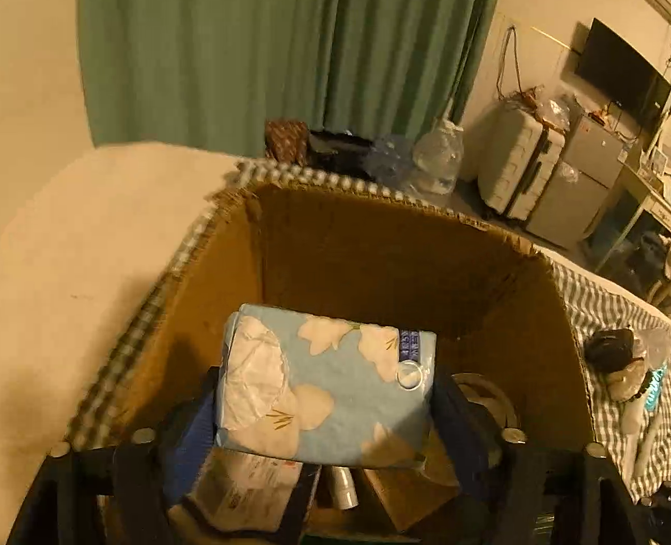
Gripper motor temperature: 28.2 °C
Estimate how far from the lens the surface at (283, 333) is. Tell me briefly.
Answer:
I'd estimate 9.7 centimeters.
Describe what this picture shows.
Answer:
A two-jawed gripper holds a blue floral soft pack over an open cardboard box on a bed, with green curtains, a suitcase and a wall-mounted TV in the background.
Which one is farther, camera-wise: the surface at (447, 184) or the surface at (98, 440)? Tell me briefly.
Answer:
The farther one is the surface at (447, 184).
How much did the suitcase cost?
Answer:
Can't tell from the photo.
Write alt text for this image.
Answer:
A gripper holding a flower-patterned pack above a cardboard box in a bedroom.
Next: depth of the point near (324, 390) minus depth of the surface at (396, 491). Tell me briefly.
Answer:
Depth difference is -9.6 centimeters.
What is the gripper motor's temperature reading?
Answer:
The gripper motor temperature reads 28.2 °C.
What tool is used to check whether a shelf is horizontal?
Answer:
A spirit level.
